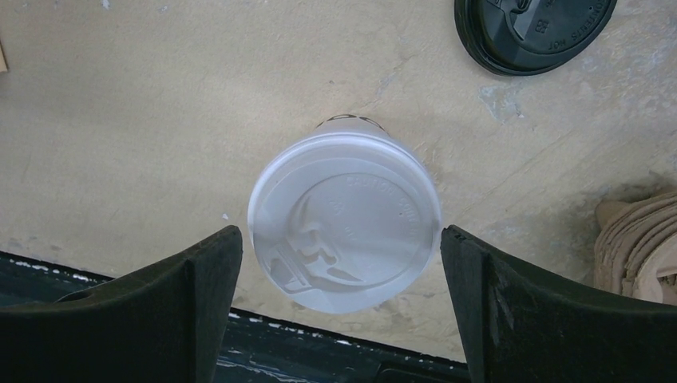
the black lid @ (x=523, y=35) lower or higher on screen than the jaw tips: higher
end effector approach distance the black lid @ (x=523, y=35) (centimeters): 11.7
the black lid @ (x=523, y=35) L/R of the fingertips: right
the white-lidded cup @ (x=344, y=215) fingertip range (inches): 0.3
